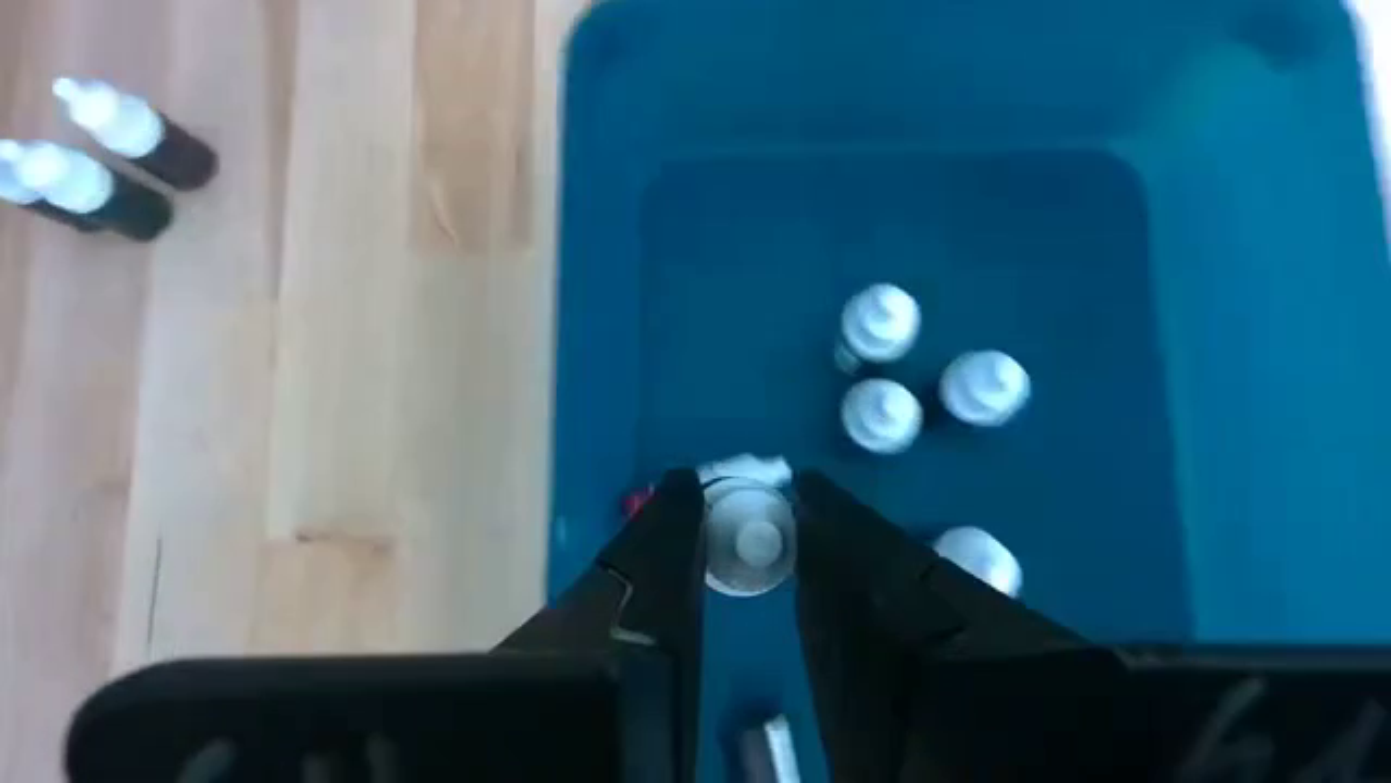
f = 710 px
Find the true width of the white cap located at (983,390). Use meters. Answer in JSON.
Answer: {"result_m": 0.02}
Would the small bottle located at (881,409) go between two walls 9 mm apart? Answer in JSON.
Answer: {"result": false}
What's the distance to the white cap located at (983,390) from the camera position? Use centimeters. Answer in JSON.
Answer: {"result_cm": 19}
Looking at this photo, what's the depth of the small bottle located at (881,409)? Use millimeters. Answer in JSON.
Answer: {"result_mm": 187}
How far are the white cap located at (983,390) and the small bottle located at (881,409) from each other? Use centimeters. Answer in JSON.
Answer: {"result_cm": 3}
